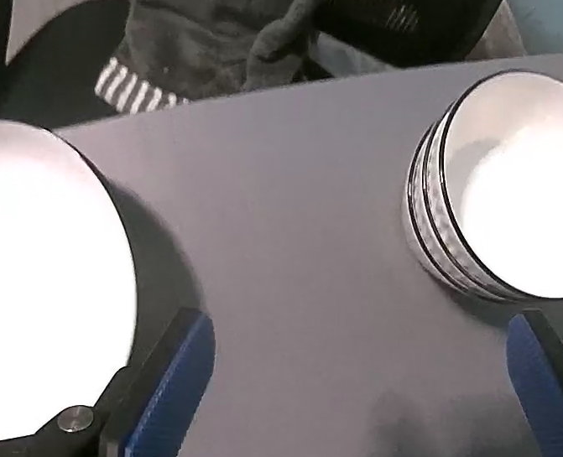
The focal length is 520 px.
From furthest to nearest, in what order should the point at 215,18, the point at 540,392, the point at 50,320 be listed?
the point at 215,18 → the point at 50,320 → the point at 540,392

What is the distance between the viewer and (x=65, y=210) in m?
0.25

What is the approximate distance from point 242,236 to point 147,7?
1.079 ft

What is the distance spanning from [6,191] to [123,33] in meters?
0.32

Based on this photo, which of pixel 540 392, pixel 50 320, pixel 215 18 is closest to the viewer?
pixel 540 392

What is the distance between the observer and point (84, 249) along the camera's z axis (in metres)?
0.25

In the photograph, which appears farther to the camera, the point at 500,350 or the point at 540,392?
the point at 500,350

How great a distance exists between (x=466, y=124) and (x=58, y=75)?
16.99 inches

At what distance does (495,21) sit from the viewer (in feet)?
2.15

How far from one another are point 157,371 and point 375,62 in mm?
451

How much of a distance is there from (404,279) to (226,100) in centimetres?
14.4

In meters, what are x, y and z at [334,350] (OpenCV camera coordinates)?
(0.027, 0.066, 0.272)

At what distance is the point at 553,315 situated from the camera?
282mm

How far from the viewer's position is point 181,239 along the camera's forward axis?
27.6cm

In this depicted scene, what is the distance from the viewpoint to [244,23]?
459mm

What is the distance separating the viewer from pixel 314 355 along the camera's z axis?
0.890 feet

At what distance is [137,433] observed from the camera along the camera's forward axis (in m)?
0.08

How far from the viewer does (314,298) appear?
10.87 inches

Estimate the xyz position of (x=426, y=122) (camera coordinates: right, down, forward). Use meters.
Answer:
(0.087, -0.064, 0.297)

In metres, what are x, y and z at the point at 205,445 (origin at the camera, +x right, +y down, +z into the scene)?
(-0.044, 0.117, 0.260)

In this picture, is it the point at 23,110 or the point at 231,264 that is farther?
the point at 23,110

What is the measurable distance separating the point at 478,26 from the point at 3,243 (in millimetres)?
328
